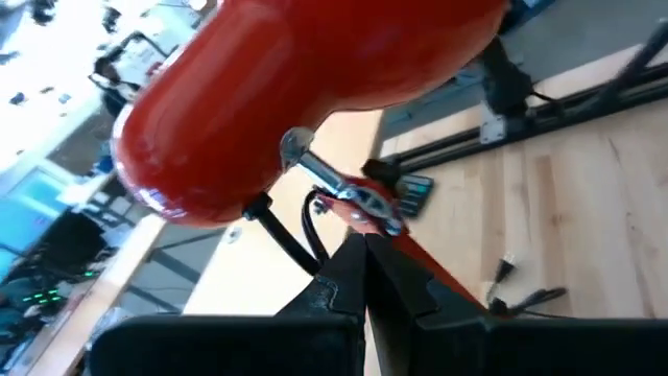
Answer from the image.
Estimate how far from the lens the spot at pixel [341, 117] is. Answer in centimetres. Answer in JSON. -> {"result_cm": 146.5}
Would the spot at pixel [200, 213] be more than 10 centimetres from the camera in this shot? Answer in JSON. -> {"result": true}
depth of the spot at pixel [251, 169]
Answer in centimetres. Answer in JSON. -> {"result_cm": 13.1}
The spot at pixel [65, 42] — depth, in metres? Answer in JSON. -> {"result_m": 4.669}
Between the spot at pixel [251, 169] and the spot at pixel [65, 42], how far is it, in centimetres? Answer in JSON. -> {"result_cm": 623.9}
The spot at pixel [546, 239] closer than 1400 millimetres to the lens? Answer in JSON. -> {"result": true}
